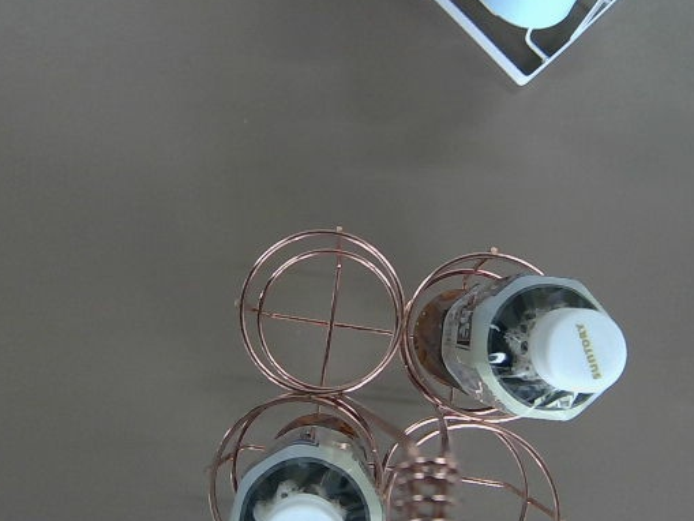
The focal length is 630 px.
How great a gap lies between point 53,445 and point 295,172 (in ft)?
0.928

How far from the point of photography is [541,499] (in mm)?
484

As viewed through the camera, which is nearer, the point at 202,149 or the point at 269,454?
the point at 269,454

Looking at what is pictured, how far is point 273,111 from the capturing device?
52.7 cm

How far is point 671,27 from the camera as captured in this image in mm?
533

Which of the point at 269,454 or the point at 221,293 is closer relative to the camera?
the point at 269,454

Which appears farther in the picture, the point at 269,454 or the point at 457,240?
the point at 457,240

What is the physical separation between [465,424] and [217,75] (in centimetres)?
34.8

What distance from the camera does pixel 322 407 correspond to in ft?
1.617

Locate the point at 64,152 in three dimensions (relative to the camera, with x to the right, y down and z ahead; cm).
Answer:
(-23.2, -8.9, 52.3)

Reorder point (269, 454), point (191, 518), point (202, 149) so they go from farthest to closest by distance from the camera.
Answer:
point (202, 149) → point (191, 518) → point (269, 454)

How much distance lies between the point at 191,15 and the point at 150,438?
350 mm

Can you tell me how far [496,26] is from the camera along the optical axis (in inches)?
21.05

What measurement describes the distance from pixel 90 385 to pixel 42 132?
0.693 feet

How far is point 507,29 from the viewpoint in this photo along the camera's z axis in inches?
21.01

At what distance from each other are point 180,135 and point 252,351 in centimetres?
18.8

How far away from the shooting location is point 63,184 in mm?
519

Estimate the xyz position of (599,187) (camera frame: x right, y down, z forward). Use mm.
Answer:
(206, -60, 515)

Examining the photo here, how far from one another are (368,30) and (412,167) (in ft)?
0.410

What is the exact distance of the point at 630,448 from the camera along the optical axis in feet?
1.599

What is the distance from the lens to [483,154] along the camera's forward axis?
0.520 metres

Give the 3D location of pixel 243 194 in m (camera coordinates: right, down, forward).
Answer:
(-0.085, -0.054, 0.518)

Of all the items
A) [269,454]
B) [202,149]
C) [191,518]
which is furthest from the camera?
[202,149]
